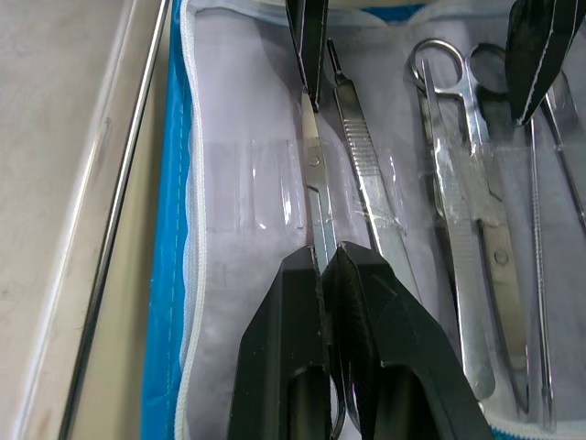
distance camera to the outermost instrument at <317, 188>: 11.7 centimeters.
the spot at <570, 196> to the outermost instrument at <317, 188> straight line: 8.5 centimeters.
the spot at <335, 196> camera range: 11.6 centimeters.
